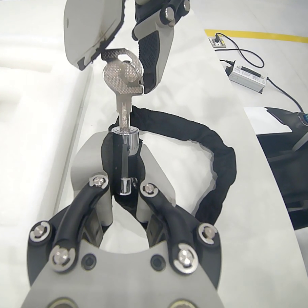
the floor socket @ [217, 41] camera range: 137.4 centimeters
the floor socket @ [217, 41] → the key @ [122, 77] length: 164.5 centimeters
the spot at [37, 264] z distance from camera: 5.5 centimeters
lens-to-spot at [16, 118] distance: 17.9 centimeters
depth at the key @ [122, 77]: 9.7 centimeters
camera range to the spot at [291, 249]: 23.9 centimeters
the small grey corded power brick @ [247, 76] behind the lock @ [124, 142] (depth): 106.4 centimeters
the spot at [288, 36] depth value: 164.9 centimeters
